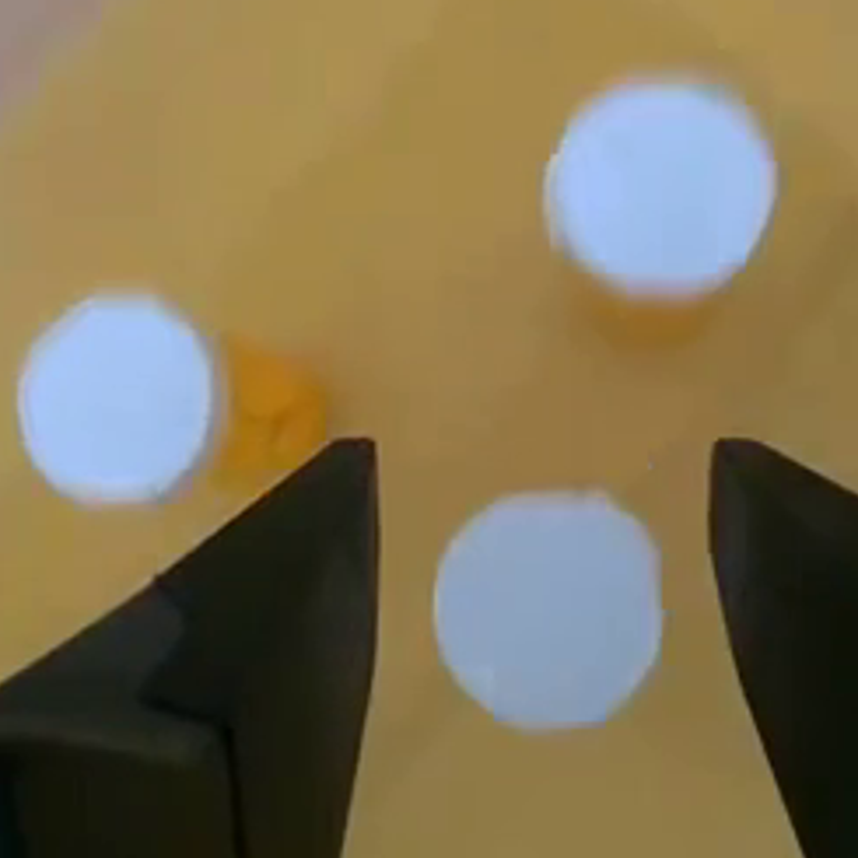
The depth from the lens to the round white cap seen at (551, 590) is thirteen centimetres.
